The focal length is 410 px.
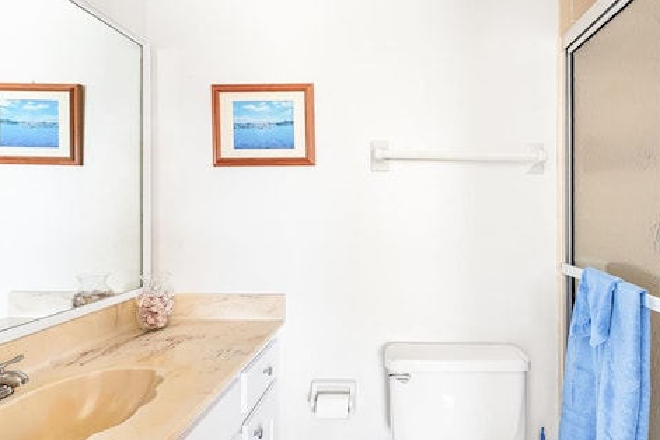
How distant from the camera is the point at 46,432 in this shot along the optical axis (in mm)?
1173

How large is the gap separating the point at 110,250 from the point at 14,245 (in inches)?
14.8

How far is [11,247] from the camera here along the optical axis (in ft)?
4.13

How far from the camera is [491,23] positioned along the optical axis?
166 centimetres

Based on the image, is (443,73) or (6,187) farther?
(443,73)

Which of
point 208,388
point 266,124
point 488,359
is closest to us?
point 208,388

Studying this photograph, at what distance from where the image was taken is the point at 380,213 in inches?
68.2

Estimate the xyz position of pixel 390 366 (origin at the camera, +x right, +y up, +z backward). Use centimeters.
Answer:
(24, -56, -155)

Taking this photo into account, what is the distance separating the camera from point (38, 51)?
1356 millimetres

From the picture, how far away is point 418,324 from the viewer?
1.71 meters

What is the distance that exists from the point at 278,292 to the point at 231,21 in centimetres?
117

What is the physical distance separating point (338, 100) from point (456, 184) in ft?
2.00

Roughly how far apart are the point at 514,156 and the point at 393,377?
1.01m

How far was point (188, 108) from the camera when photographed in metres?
1.85

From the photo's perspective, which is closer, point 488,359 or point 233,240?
point 488,359

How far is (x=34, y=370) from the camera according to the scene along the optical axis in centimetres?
130

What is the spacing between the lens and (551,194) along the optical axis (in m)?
1.64

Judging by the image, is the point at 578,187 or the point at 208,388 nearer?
the point at 208,388

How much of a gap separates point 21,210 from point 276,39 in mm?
1104

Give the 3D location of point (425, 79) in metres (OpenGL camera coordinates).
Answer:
(0.41, 0.59, -1.70)

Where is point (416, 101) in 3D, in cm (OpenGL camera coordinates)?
(37, 50, -170)

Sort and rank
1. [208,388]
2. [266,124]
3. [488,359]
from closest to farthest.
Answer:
[208,388] → [488,359] → [266,124]

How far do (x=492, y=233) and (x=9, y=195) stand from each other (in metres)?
1.63
